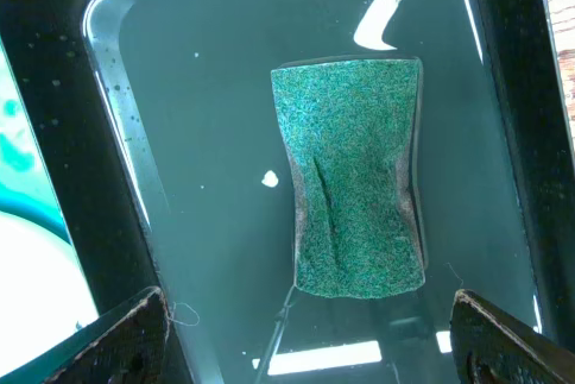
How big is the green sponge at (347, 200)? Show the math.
Real size: about 9.0 cm
Opposite edges: (346, 61), (349, 296)
Size in the image = sqrt((349 - 346)^2 + (296 - 61)^2) = 235 px
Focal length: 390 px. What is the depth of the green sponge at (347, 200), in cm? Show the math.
Distance from the camera = focal length * real size / size in the image = 390 * 9.0 / 235 = 14.9 cm
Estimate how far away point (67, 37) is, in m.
0.17
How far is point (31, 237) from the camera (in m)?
0.19
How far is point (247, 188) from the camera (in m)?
0.18
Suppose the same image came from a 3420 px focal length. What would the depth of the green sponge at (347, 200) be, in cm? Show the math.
Distance from the camera = focal length * real size / size in the image = 3420 * 9.0 / 235 = 131.0 cm
